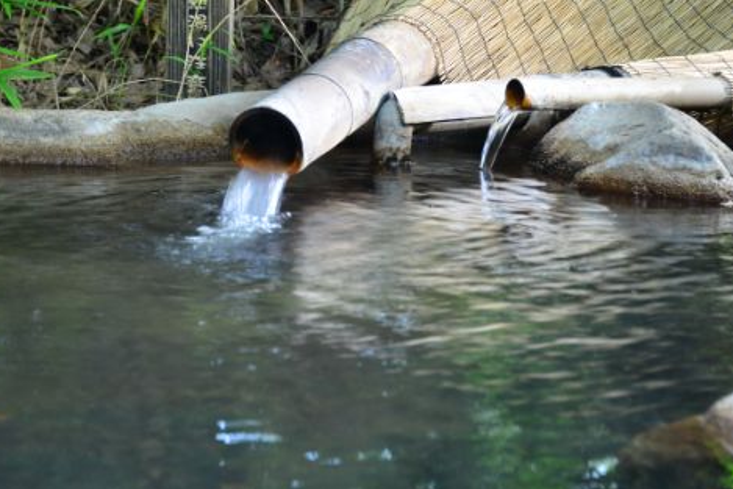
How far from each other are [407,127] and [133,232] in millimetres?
1788

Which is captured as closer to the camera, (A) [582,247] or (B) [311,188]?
(A) [582,247]

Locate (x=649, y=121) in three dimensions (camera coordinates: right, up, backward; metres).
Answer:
(1.00, 0.44, -5.92)

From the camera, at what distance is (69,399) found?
10.6 ft

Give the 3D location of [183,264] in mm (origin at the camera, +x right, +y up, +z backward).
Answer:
(-502, -56, -4520)

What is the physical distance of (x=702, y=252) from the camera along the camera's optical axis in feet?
15.9

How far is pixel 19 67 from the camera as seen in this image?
6636mm

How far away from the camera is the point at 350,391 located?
11.0 ft

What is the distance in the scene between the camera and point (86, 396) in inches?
129

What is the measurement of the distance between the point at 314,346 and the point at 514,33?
12.6 feet

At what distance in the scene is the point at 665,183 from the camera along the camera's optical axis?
226 inches

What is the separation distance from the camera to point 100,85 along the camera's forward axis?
24.0ft

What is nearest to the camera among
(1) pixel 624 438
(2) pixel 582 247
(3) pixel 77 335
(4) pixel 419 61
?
(1) pixel 624 438

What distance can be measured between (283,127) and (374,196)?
40cm

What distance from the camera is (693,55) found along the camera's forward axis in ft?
23.4

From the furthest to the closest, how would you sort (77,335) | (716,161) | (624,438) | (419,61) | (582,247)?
(419,61)
(716,161)
(582,247)
(77,335)
(624,438)

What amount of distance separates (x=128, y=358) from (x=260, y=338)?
337 mm

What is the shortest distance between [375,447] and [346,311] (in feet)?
3.36

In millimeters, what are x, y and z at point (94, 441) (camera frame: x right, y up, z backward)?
(-496, -360, -2999)

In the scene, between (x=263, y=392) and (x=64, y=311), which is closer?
(x=263, y=392)

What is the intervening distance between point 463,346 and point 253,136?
2303 millimetres

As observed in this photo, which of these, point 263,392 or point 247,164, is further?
point 247,164

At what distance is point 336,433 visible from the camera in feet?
10.1
